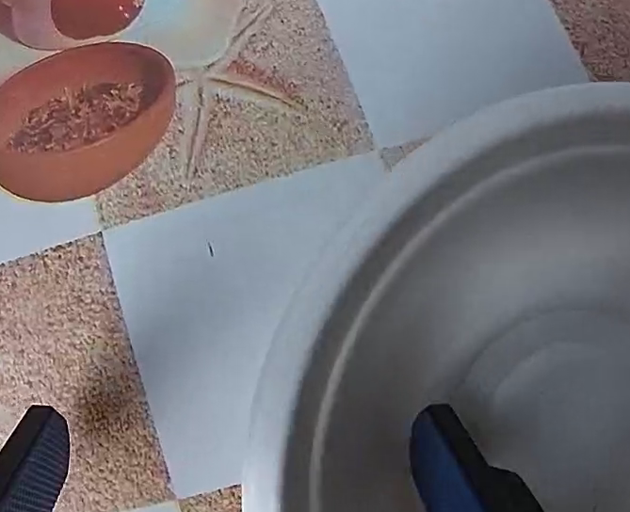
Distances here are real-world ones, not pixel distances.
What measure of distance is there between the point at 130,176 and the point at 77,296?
3.1cm

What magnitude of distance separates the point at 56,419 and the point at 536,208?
0.341ft

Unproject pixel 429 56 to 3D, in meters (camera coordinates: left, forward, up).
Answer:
(-0.030, 0.140, 0.050)

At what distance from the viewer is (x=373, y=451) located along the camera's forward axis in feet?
0.351

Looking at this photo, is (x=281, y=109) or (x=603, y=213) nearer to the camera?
(x=603, y=213)

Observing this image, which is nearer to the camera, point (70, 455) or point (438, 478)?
point (438, 478)

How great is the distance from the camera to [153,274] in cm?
12.7

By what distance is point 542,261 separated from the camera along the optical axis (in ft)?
0.386

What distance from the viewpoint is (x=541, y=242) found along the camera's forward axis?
0.374 ft

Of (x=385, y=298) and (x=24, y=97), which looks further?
(x=24, y=97)

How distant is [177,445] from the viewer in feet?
0.400

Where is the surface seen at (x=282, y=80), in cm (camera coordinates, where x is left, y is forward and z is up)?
(0.7, 13.6, 4.3)

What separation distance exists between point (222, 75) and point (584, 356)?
11.2 cm

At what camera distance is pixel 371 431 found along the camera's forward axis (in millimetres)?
106

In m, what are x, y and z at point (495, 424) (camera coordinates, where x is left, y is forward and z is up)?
(-0.042, 0.125, -0.038)

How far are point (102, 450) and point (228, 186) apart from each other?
0.068 m

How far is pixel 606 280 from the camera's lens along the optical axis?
4.85 inches

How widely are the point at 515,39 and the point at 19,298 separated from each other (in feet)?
0.472

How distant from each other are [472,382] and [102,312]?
85 mm

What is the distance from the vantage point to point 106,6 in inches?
5.38

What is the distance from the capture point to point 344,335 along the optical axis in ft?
0.312
